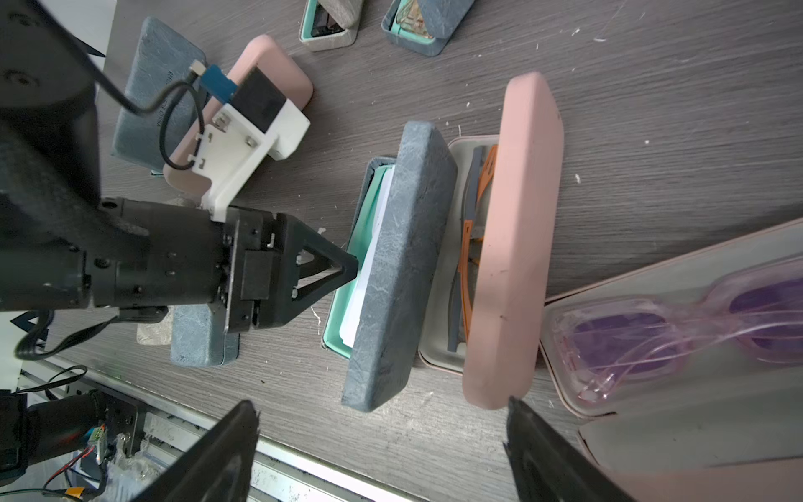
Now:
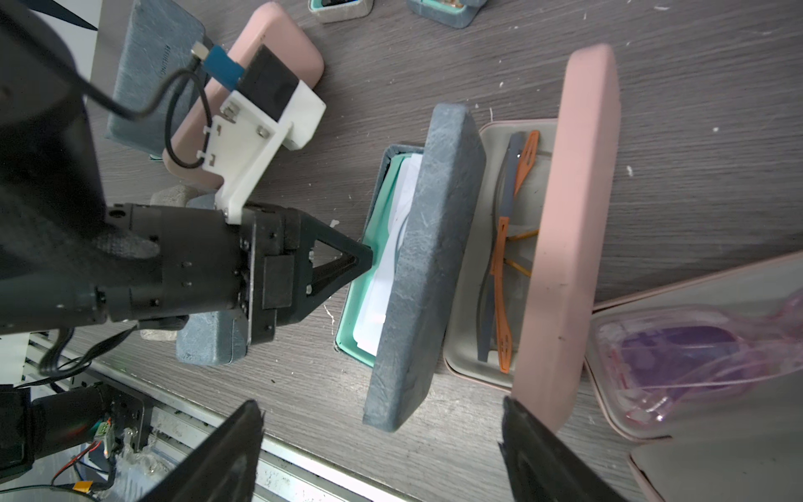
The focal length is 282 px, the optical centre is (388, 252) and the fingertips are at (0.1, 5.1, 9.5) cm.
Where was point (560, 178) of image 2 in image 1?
[500, 182]
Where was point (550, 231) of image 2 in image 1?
[493, 227]
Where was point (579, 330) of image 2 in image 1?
[526, 315]
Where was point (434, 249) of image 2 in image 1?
[404, 246]
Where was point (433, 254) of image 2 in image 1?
[404, 251]
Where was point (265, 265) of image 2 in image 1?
[245, 258]
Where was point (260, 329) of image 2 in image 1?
[237, 319]
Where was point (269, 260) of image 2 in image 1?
[250, 254]
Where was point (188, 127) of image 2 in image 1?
[188, 144]
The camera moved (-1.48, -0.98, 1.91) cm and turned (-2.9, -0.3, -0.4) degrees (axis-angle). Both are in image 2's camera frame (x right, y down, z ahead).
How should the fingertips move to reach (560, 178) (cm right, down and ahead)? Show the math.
Match in image 1: (500, 182)
Lens distortion: small
Without the rotation = (500, 182) rotated by (2.9, 0.3, 0.4) degrees = (504, 167)
Shift in x = 504 - 560 = -56 px
Pixels from centre = 504 - 388 = 116 px
Depth = (focal length × move right - pixels from centre × move ahead) / shift = (282 × (-1.48) - 116 × 1.91) / (-56) = (-417.36 - 221.56) / (-56) = -638.92 / (-56) = 11.4 cm
Right of the camera ≈ 7.0 cm
Down from the camera ≈ -2.8 cm
From the fingertips = (right, down, depth) - fingertips = (7.0, -2.8, 11.4) - (0.1, 5.1, 9.5) = (6.9, -7.9, 1.9) cm
Between the fingers? no
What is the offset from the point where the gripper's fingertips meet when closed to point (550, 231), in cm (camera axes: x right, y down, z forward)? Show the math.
Match in image 1: (493, 227)
Lens distortion: small
Without the rotation = (493, 227) rotated by (2.9, 0.3, 0.4) degrees = (496, 213)
Shift in x = 496 - 550 = -54 px
Pixels from centre = 496 - 388 = 108 px
Depth = (focal length × move right - pixels from centre × move ahead) / shift = (282 × (-1.48) - 108 × 1.91) / (-54) = (-417.36 - 206.28) / (-54) = -623.64 / (-54) = 11.5 cm
Right of the camera = (x - centre x) × depth / focal length = (550 - 388) × 11.5 / 282 = 6.6 cm
Down from the camera = (y - centre y) × depth / focal length = (231 - 252) × 11.5 / 282 = -0.9 cm
From the fingertips = (right, down, depth) - fingertips = (6.6, -0.9, 11.5) - (0.1, 5.1, 9.5) = (6.5, -6.0, 2.0) cm
Between the fingers? no
